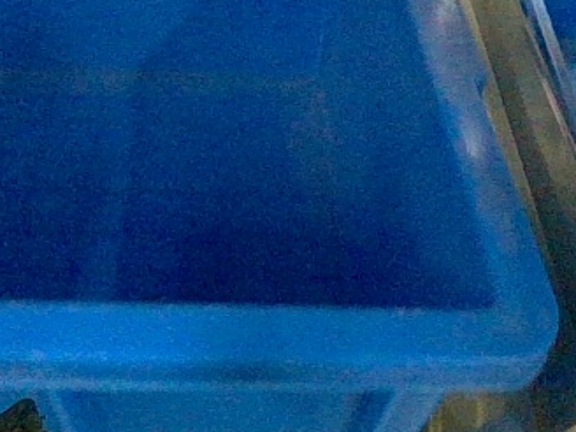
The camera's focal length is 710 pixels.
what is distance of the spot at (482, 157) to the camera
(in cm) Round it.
In camera coordinates, the spot at (482, 157) has a depth of 22cm.
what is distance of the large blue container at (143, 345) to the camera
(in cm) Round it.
In camera coordinates, the large blue container at (143, 345) has a depth of 17cm.
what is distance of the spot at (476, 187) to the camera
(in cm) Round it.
In camera coordinates, the spot at (476, 187) has a depth of 21cm.
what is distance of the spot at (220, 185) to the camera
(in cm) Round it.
In camera coordinates, the spot at (220, 185) has a depth of 44cm.
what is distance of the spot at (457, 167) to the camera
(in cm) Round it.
In camera coordinates, the spot at (457, 167) has a depth of 22cm.
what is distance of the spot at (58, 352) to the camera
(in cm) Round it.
In camera coordinates, the spot at (58, 352) has a depth of 16cm.
